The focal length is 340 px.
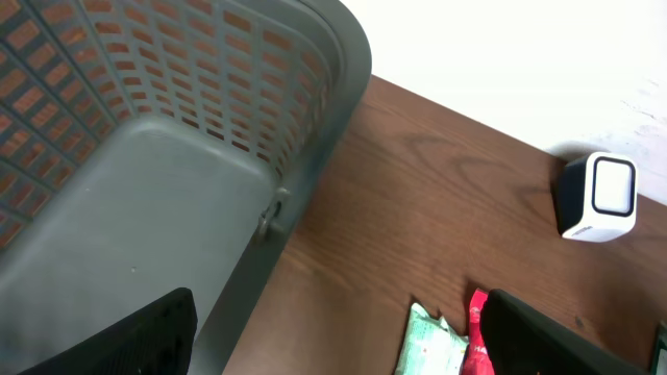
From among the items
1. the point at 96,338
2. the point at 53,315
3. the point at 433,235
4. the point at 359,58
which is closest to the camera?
the point at 96,338

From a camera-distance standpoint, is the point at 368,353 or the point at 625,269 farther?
the point at 625,269

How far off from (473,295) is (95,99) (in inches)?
20.72

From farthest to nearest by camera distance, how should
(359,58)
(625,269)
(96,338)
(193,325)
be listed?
1. (625,269)
2. (359,58)
3. (193,325)
4. (96,338)

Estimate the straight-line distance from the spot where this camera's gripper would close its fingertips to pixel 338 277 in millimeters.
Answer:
357

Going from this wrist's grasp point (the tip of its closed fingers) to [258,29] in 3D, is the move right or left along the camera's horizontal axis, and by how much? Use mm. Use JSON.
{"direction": "left", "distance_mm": 61}

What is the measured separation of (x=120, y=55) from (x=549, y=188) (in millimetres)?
642

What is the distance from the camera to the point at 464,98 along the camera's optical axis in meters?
0.561

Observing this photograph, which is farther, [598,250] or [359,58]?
[598,250]

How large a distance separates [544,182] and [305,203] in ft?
1.739

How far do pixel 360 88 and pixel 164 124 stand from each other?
1.169ft

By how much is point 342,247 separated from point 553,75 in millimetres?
380

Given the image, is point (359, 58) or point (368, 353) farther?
point (368, 353)

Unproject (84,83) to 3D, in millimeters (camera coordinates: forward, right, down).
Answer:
(366, -274, -114)

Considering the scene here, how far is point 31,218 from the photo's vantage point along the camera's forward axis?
0.378 meters

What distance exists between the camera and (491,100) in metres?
0.544

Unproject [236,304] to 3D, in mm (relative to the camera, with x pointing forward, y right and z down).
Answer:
(161, -47, 55)

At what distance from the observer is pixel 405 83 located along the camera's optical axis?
580 millimetres

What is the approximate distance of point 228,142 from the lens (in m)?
0.458

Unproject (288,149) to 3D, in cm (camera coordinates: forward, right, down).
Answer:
(40.0, -5.6, -4.6)

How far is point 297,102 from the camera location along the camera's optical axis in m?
0.320

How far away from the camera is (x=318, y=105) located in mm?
279

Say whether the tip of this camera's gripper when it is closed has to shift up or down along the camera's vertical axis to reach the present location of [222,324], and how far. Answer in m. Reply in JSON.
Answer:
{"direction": "down", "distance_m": 0.030}

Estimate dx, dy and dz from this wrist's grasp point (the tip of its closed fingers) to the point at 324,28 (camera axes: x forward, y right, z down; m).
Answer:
(0.144, -0.007, -0.147)

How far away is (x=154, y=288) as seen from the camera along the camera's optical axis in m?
0.395

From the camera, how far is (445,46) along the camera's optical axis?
49.1 cm

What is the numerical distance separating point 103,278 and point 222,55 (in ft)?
0.953
